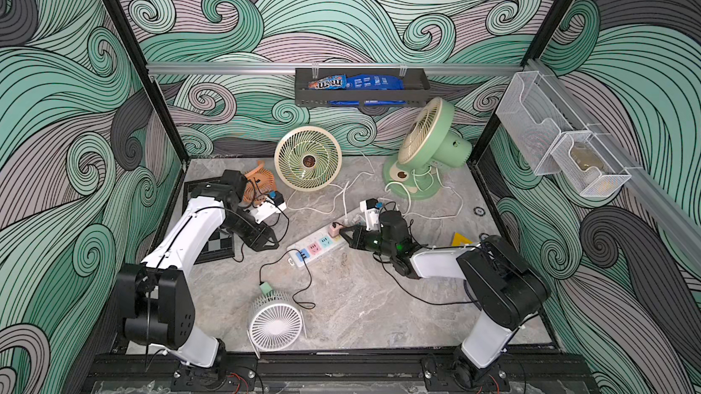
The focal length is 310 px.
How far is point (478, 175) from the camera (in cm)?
124.5
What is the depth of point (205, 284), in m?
0.900
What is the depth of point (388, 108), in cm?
111.6
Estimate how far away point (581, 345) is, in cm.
78.0
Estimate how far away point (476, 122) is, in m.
1.151
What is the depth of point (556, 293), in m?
0.859
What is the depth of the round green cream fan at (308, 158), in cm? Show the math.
Real span ≈ 22.8 cm
Opposite edges: (285, 135), (331, 181)
Span in the image = √((331 − 285)² + (181 − 135)²) = 65 px
Distance = focal length × real span / span in the image = 310 × 22.8 / 65 = 108.7 cm
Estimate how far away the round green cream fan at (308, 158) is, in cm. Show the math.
Real span ≈ 22.6 cm
Opposite edges: (285, 181), (331, 135)
Span in the image = √((331 − 285)² + (181 − 135)²) = 65 px
Distance = focal length × real span / span in the image = 310 × 22.6 / 65 = 107.8 cm
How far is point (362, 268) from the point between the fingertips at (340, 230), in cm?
13.7
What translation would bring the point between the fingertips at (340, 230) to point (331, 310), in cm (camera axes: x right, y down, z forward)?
-3.0, 21.2, -6.9
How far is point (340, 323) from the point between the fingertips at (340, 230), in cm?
25.5
